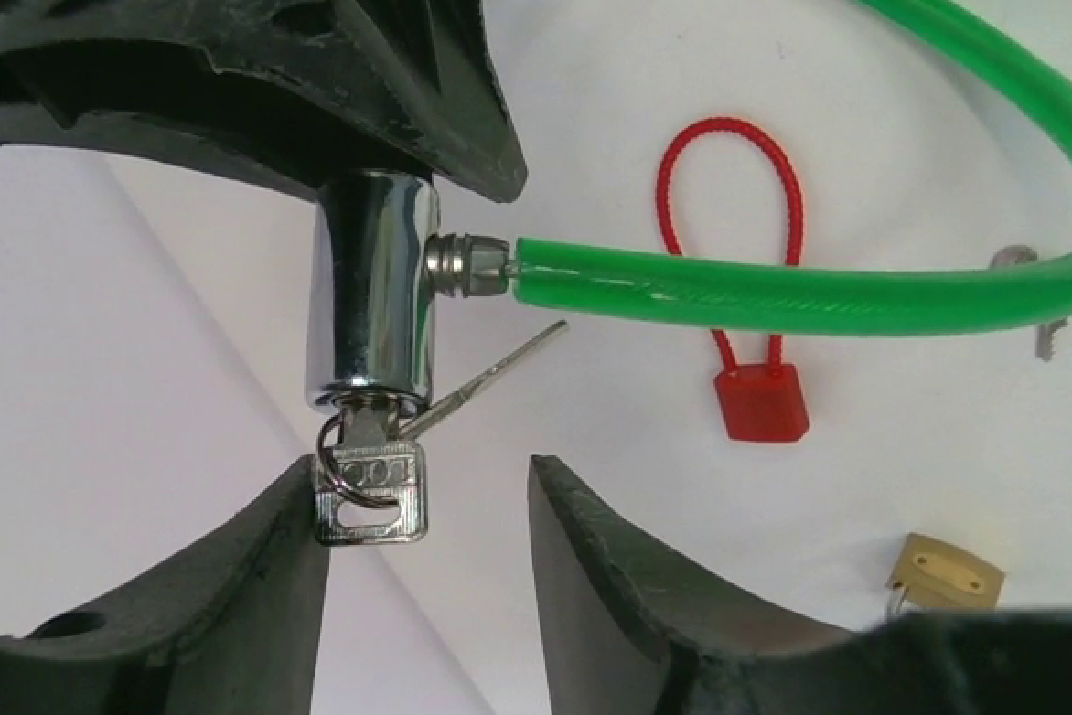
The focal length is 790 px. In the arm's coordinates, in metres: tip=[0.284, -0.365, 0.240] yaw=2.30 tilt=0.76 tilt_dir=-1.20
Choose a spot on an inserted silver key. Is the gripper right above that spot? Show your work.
Inserted silver key: at (372, 492)
Where the gripper would land: (841, 149)
Gap right in the image ~ 0.006 m (measured parallel to the ground, though from here the point appears left of the landing spot)
Gap up in the image ~ 0.013 m (measured parallel to the ground, though from here the point appears below the landing spot)
Image right, in the arm's axes = (cos(yaw), sin(yaw)) = (cos(2.30), sin(2.30)) = (-0.666, 0.746)
Image up, in the arm's axes = (-sin(yaw), cos(yaw)) = (-0.746, -0.666)
Move = gap right * image right + gap up * image up = 0.006 * (-0.666, 0.746) + 0.013 * (-0.746, -0.666) = (-0.014, -0.004) m
Target = tip + move = (0.284, -0.365) + (-0.014, -0.004) = (0.270, -0.369) m
Distance to move = sqrt((-0.014)**2 + (-0.004)**2) = 0.015 m
Lined up (within 0.02 m)? 0.015 < 0.02, so yes
